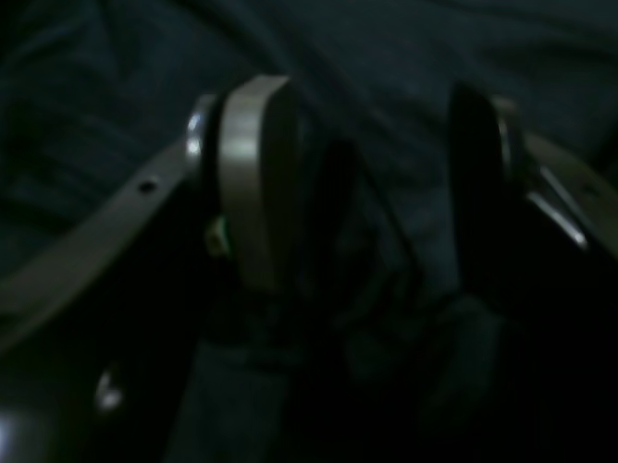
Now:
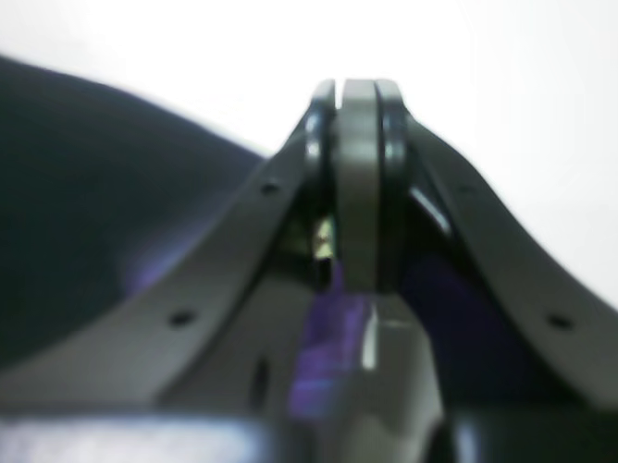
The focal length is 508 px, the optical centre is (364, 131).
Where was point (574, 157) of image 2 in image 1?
out of view
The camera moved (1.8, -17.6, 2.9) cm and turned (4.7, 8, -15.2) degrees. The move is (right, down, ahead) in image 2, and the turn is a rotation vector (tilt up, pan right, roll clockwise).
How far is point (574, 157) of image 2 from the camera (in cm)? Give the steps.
Match in image 1: out of view, so can't triangulate
Depth ≈ 21.1 cm
